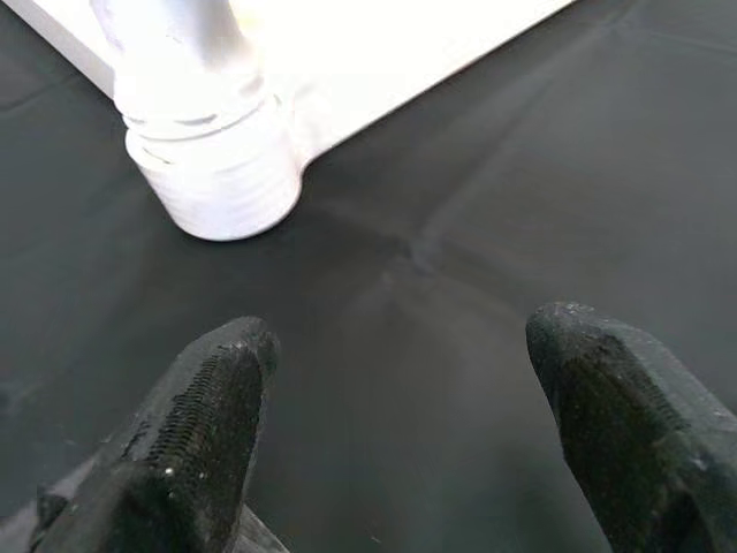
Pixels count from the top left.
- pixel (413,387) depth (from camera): 15.2 cm
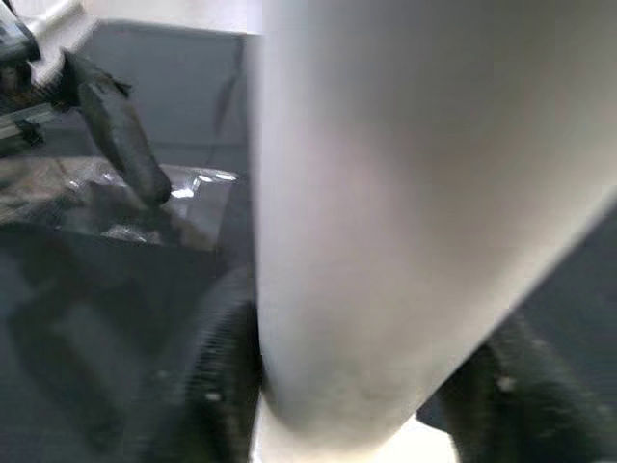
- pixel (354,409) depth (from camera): 7.1 cm
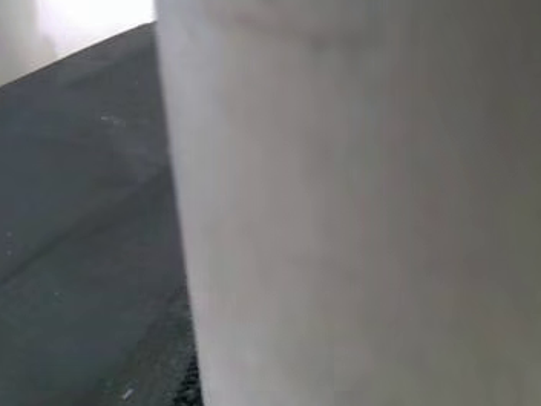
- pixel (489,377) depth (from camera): 5.6 cm
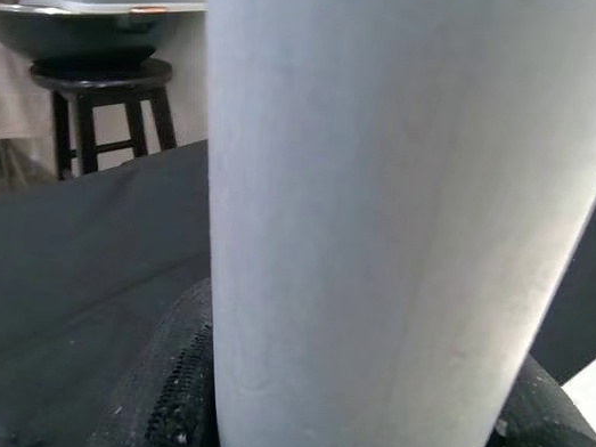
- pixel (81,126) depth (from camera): 78.8 cm
